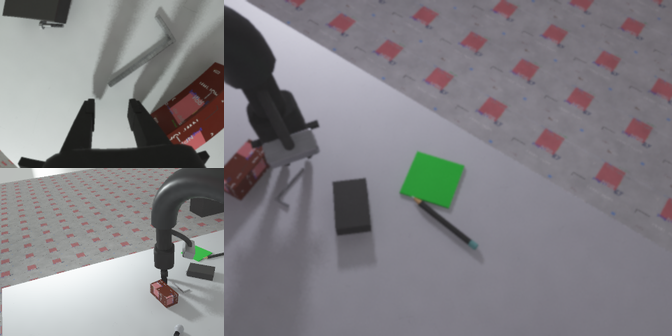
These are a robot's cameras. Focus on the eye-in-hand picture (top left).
**Question:** Sideways move to line up with the bolt, please.
**Answer:** left: 5.4 centimeters

**Question:** camera image wise should i go up or down to be aiming at the bolt
**Answer:** up

**Question:** What is the depth value of the bolt?
**Answer:** 10.4 centimeters

